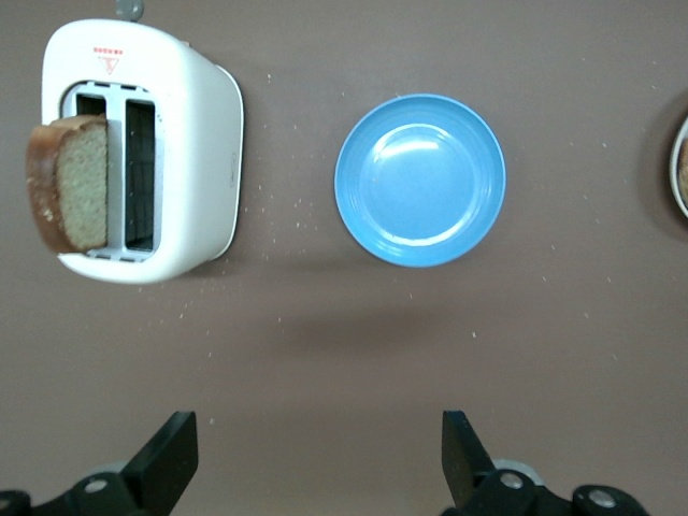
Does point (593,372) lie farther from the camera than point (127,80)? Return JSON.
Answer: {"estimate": true}
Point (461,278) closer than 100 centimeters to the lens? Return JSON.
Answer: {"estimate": true}
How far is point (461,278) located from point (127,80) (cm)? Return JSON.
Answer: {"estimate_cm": 41.6}
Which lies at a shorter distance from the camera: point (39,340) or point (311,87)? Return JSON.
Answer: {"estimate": "point (311,87)"}
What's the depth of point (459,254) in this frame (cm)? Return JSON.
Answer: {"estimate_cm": 49.6}
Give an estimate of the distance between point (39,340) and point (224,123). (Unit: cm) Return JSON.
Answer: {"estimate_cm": 41.1}
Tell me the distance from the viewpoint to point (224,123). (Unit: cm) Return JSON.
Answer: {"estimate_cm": 42.0}
